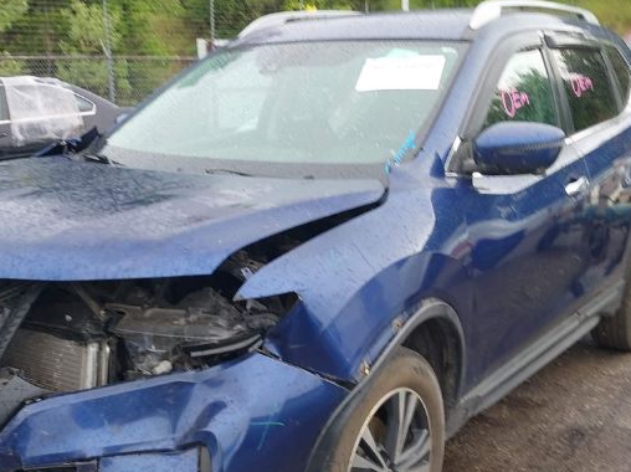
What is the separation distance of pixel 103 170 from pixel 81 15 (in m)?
15.5

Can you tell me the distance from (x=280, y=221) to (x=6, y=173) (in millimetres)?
1283

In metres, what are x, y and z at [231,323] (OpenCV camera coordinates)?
(-0.24, 0.25, 2.41)

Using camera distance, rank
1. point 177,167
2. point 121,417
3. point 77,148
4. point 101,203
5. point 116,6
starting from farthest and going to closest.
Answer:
1. point 116,6
2. point 77,148
3. point 177,167
4. point 101,203
5. point 121,417

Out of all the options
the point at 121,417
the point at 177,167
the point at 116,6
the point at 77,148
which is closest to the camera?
the point at 121,417

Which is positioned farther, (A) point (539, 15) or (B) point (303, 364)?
(A) point (539, 15)

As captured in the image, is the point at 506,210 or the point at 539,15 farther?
the point at 539,15

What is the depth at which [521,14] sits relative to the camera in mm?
4072

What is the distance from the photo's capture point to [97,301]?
251 cm

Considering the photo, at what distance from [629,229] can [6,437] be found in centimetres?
354

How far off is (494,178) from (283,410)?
1.50 metres

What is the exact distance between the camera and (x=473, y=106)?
3390 millimetres

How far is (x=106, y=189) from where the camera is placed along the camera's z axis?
291 centimetres

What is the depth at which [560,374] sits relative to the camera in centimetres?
490

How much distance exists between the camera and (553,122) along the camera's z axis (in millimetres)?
4005

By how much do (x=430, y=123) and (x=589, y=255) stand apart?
1.36 m

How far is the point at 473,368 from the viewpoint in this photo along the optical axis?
3.29m

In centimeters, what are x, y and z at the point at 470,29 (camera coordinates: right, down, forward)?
(64, -85, 368)

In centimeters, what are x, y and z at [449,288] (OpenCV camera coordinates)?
(45, 18, 296)

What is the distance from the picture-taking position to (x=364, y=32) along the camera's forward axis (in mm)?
3852

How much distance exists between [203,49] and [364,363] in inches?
335

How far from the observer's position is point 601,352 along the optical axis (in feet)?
17.2

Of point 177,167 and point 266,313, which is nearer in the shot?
point 266,313
